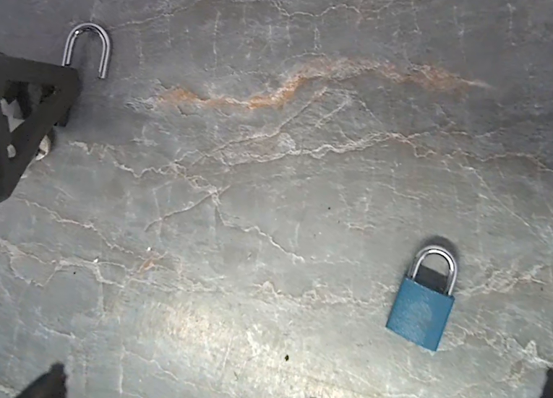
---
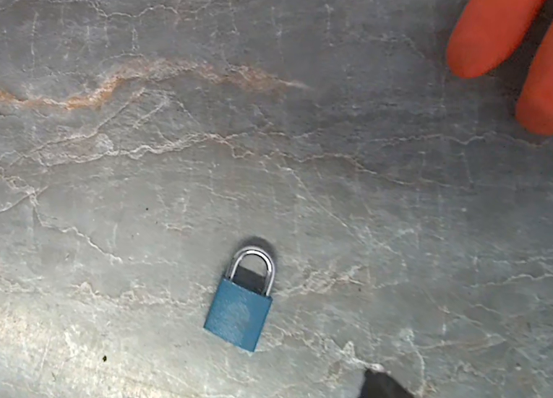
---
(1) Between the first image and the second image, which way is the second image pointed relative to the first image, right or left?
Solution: right
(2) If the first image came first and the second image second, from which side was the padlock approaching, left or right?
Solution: right
